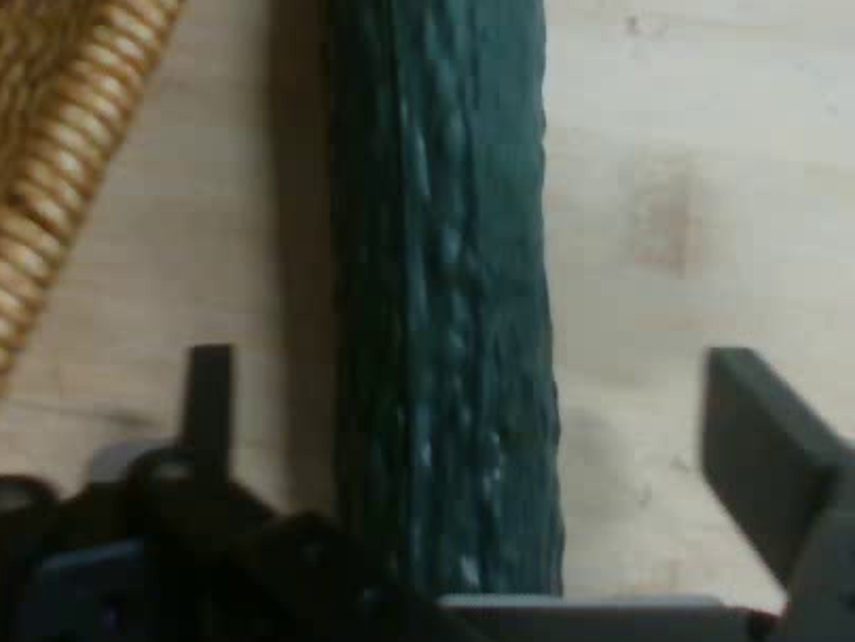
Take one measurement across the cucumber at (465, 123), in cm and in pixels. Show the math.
True span ~ 3.5 cm
Edge pixels: (328, 127), (545, 121)
Apparent span = sqrt((545 - 328)**2 + (127 - 121)**2) = 217 px
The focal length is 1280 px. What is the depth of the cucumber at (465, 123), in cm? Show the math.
Depth = focal length * true span / apparent span = 1280 * 3.5 / 217 = 20.6 cm
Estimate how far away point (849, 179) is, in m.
0.23
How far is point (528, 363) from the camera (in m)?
0.19
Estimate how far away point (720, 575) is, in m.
0.22
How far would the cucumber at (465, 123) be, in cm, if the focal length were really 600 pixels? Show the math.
Depth = focal length * true span / apparent span = 600 * 3.5 / 217 = 9.7 cm
